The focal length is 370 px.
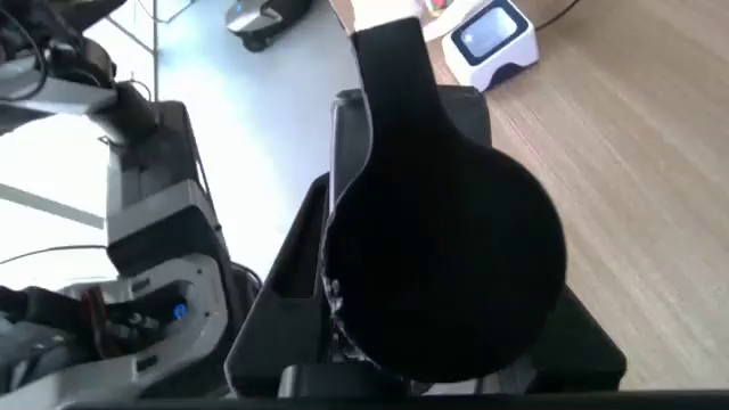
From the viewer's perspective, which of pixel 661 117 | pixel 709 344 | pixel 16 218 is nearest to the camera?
pixel 709 344

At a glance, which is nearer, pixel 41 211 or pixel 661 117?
pixel 661 117

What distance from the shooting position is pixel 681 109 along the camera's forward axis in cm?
43.4

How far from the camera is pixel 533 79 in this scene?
0.54m

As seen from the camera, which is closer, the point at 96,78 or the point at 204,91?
the point at 96,78

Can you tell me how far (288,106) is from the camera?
6.824 ft

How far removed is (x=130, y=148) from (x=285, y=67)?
1.80 meters

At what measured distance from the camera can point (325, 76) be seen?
6.717ft

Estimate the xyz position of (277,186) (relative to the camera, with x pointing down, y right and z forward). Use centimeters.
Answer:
(-8.7, -43.6, 186.7)

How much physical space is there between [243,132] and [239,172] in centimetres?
28.1

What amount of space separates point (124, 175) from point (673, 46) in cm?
78.8

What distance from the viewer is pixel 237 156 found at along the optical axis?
2.09 metres

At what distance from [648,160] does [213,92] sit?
2.55 metres

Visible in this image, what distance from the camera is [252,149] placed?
6.763 ft

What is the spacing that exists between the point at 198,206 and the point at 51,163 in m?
1.85

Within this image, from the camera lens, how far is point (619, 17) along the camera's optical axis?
1.698ft

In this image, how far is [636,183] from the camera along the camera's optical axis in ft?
1.39

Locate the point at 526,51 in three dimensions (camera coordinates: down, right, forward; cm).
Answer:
(-20.8, 22.2, 50.9)

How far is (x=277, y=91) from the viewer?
7.176 ft

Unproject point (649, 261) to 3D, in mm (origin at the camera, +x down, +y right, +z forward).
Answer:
(61, 299, 388)

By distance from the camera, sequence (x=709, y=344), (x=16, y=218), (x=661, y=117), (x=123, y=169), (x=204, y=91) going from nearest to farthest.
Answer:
(x=709, y=344), (x=661, y=117), (x=123, y=169), (x=16, y=218), (x=204, y=91)

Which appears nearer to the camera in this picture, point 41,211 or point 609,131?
point 609,131

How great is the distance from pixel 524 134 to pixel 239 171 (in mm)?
1773
